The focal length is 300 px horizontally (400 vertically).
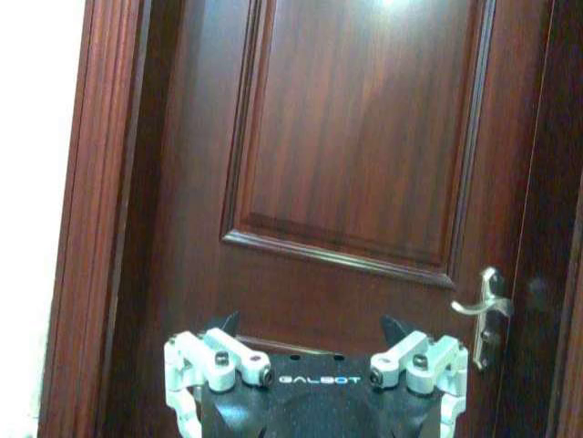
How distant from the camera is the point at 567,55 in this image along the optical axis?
523 millimetres

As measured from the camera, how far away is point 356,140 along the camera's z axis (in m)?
0.538

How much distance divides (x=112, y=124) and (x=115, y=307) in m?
0.192

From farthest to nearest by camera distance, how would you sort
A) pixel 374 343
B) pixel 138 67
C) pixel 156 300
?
pixel 374 343 > pixel 156 300 > pixel 138 67

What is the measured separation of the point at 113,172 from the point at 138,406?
0.313 meters

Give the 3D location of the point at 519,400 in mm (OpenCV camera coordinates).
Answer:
(399, 238, 521)

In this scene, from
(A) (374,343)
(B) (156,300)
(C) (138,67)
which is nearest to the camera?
(C) (138,67)

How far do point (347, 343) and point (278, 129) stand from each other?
32.0cm

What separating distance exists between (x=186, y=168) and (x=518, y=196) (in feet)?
2.059

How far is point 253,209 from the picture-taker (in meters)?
0.524

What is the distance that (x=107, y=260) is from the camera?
40.1 centimetres

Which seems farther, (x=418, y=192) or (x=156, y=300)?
(x=418, y=192)

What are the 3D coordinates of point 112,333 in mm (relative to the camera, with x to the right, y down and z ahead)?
(-261, 118, 413)

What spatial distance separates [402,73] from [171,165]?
17.13 inches

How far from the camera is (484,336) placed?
554 millimetres

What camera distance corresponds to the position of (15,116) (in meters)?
0.400

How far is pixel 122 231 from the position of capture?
41.2 cm

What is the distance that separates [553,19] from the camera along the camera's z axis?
556 mm

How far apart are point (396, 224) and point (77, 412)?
544 mm

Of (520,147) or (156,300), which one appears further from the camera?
(520,147)

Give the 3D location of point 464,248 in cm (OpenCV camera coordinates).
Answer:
(32.1, 3.8, 55.9)

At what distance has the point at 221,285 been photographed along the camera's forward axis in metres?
0.520
